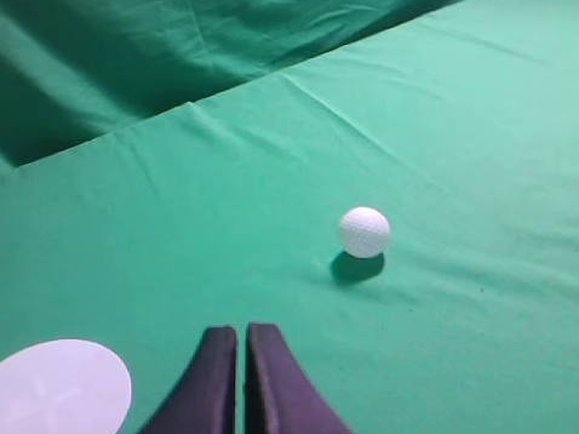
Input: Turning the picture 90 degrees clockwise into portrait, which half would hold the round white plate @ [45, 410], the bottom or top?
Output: top
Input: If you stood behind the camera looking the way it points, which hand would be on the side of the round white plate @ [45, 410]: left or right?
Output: left
